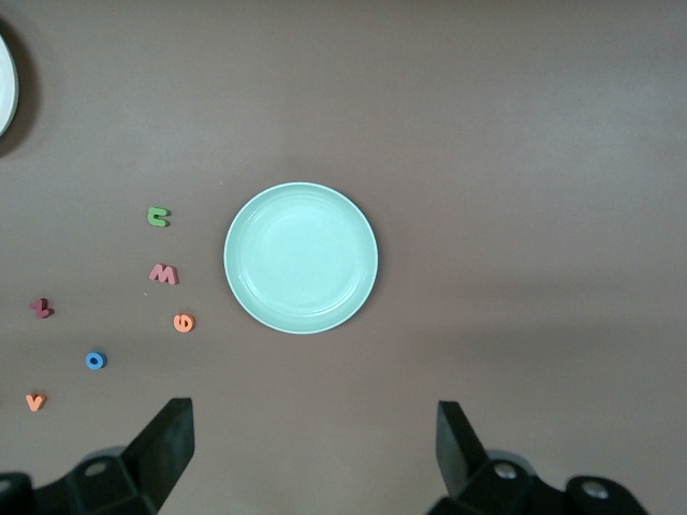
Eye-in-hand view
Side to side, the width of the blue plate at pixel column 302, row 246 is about 0.20m.
